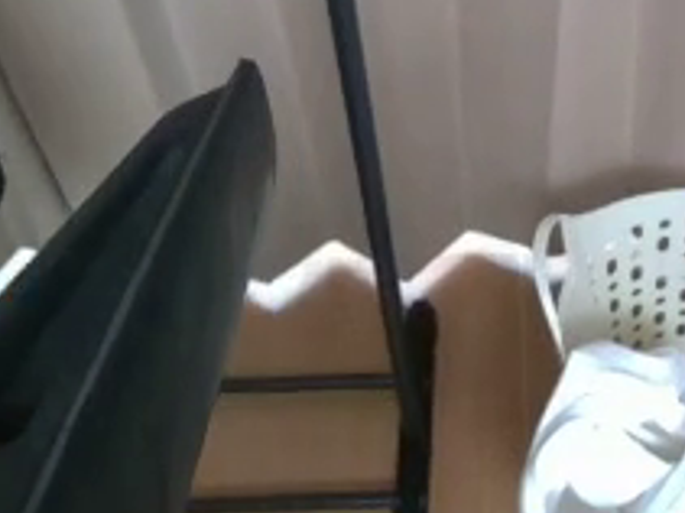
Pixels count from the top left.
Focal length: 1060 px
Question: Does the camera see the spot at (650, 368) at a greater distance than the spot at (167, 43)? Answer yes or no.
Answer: no

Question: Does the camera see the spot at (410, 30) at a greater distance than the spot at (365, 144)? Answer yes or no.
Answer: yes

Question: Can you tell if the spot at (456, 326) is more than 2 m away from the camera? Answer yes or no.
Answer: no

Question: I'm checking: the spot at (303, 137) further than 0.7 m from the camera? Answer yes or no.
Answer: yes

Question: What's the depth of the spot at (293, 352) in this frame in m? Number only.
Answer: 1.50

